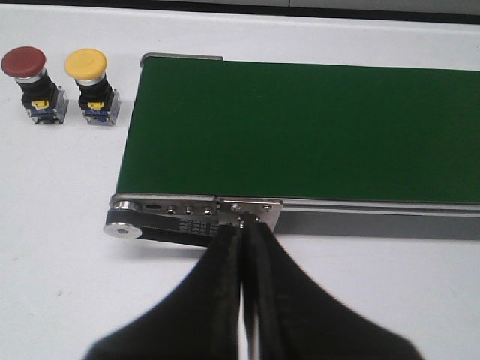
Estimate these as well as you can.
> For the red button @ (24, 61) to stay on its side of the gripper but get farther away, must it move right or left in the camera's view? Return JSON.
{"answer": "left"}
> Is the gripper's horizontal pixel coordinate smaller or larger than the yellow button @ (85, 64)'s, when x is measured from the right edge of the camera image? Return JSON.
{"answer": "smaller"}
> Which side of the yellow button @ (85, 64) is its near side to the gripper, left or right, as the camera sees it? Return JSON.
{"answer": "right"}
> I want to add a text label beside the red button @ (24, 61) on its side facing the gripper. Should it go to the left or right of the red button @ (24, 61)? Return JSON.
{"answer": "right"}
